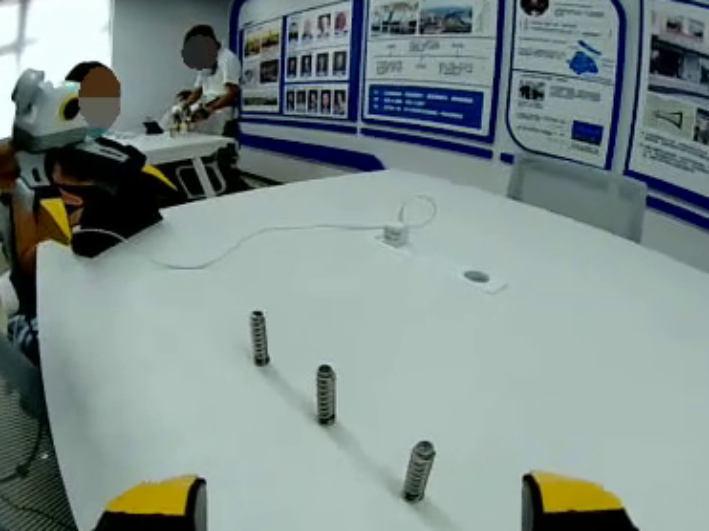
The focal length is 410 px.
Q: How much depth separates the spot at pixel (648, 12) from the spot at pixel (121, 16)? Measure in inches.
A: 81.0
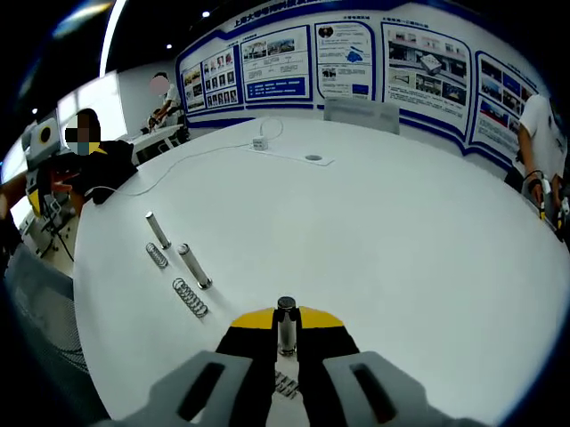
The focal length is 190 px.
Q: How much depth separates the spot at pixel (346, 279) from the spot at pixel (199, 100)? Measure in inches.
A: 114.9
